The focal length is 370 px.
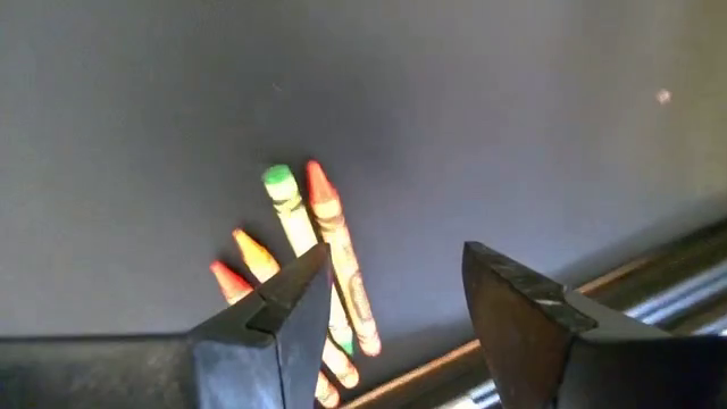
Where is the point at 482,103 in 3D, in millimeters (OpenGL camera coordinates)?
(41, 33, -127)

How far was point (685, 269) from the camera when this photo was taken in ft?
0.616

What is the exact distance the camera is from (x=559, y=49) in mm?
125

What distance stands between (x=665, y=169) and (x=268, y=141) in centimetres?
17.2

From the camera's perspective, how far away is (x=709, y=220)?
190 mm

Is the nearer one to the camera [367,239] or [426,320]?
[367,239]

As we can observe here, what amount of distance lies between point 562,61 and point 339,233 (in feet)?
0.321

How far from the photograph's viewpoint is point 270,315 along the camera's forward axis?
65 millimetres

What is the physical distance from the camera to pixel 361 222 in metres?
0.136

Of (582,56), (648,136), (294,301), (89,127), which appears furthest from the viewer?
(648,136)

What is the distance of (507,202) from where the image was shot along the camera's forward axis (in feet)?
0.492

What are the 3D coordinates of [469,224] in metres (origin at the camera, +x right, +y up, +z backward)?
(0.044, -0.009, -0.150)

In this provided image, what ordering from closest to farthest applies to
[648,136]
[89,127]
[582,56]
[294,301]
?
[294,301]
[89,127]
[582,56]
[648,136]

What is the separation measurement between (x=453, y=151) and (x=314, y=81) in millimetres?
55

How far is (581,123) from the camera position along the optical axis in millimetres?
141

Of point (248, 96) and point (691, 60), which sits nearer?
point (248, 96)

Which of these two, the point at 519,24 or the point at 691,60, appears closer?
the point at 519,24

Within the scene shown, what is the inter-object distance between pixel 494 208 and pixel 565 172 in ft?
0.108

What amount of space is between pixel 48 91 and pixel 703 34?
0.703 feet

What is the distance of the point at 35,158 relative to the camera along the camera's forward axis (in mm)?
100

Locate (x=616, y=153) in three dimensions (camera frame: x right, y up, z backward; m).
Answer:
(0.106, 0.020, -0.152)

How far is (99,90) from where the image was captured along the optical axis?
0.097 m

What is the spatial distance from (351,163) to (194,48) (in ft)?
0.185
